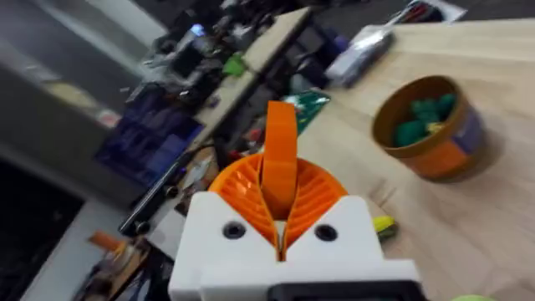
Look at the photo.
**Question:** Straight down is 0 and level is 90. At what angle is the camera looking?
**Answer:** 67°

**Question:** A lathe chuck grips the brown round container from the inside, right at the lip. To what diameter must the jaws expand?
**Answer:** 12.4 cm

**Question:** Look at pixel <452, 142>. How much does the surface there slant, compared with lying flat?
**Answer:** 82°

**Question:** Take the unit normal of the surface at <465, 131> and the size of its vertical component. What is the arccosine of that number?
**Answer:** 84°

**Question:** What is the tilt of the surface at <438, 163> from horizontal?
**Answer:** 82°

